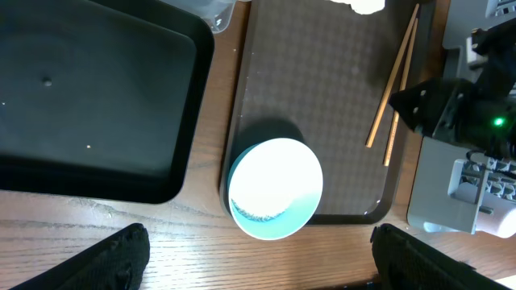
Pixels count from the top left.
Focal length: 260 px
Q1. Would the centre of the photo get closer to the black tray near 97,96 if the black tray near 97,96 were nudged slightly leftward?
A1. no

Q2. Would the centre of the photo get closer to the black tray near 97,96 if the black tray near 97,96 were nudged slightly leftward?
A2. no

